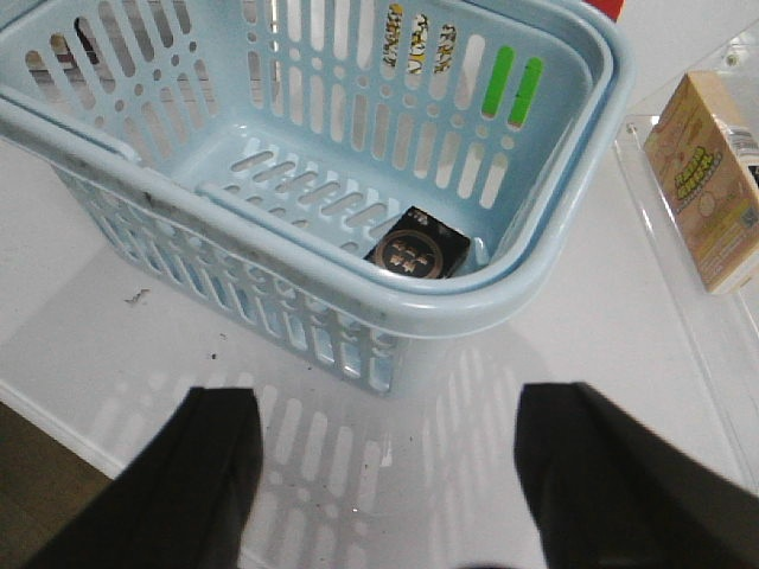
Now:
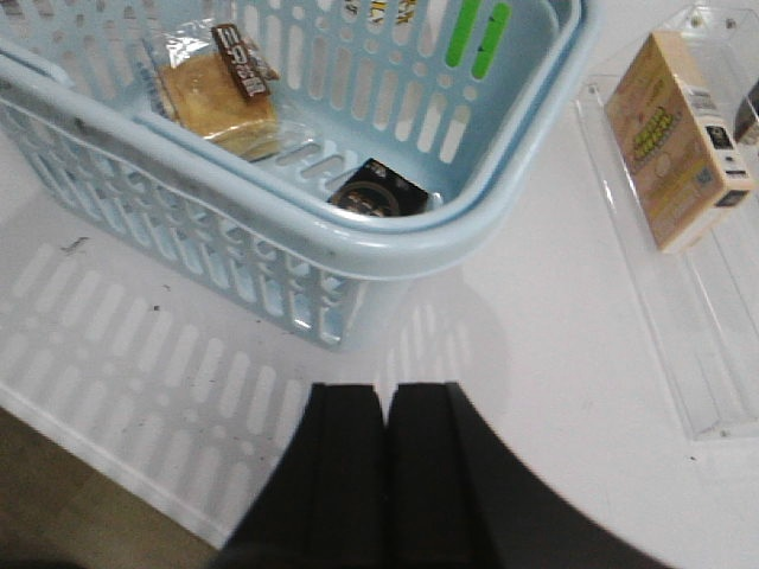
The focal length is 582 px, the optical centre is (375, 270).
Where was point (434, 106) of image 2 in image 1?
[472, 155]
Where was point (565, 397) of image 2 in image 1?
hidden
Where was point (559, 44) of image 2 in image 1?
[594, 97]
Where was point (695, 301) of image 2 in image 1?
[747, 340]
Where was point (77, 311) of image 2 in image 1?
[139, 361]
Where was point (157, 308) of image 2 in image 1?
[214, 357]
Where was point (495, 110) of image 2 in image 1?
[533, 159]
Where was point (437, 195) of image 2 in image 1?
[478, 240]
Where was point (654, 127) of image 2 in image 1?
[695, 166]
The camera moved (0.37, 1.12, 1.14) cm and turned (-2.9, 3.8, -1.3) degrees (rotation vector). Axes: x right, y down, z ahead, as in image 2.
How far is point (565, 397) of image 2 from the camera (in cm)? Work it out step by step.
Same point in image 1: hidden, so can't triangulate
Depth ≈ 38.4 cm
